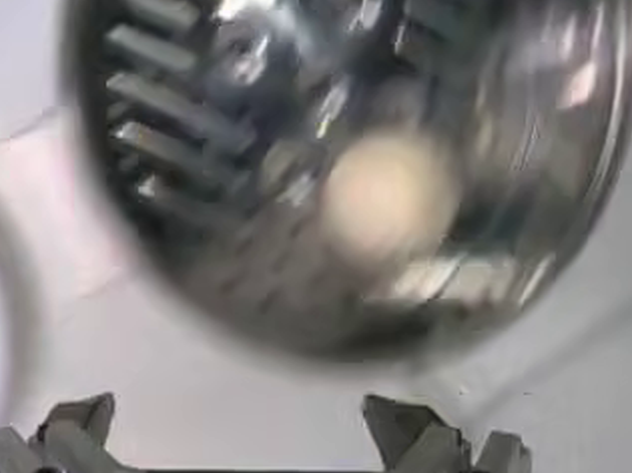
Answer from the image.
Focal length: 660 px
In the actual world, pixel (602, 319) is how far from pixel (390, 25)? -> 0.346 meters.
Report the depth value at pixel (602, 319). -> 0.607 meters.
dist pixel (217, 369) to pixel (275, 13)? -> 0.278 meters.
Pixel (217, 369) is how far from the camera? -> 0.521 meters.
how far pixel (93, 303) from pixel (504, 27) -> 0.337 meters.
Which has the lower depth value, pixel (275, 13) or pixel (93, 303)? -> Pixel (275, 13).
